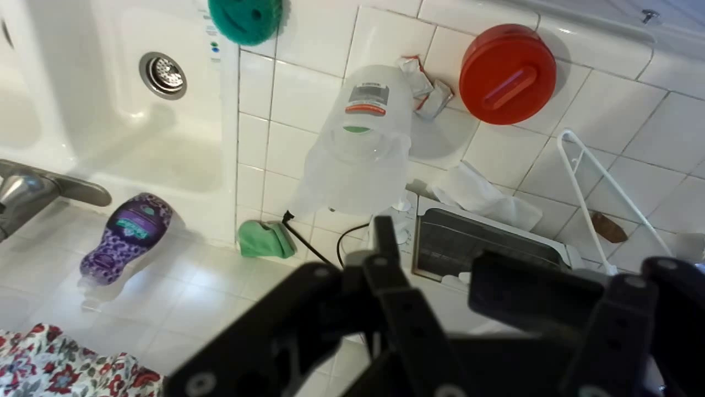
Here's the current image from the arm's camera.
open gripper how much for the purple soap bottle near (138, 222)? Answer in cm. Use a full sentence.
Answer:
A grasp on the purple soap bottle near (138, 222) requires a jaw opening of about 8.4 cm.
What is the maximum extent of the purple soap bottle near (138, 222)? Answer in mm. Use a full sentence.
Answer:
In real life, the purple soap bottle near (138, 222) is about 229 mm long.
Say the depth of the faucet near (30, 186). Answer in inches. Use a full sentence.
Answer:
The estimated depth of the faucet near (30, 186) from the camera is 26.1 in.
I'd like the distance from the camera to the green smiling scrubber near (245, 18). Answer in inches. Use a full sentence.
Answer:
From the lens, the green smiling scrubber near (245, 18) is about 22.1 in away.
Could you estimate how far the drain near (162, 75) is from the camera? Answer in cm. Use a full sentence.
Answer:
The range from the camera to the drain near (162, 75) is 93.6 cm.
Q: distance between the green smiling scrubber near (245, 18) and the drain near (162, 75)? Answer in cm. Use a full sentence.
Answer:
Measured in 3D, the distance from the green smiling scrubber near (245, 18) to the drain near (162, 75) is 47.8 cm.
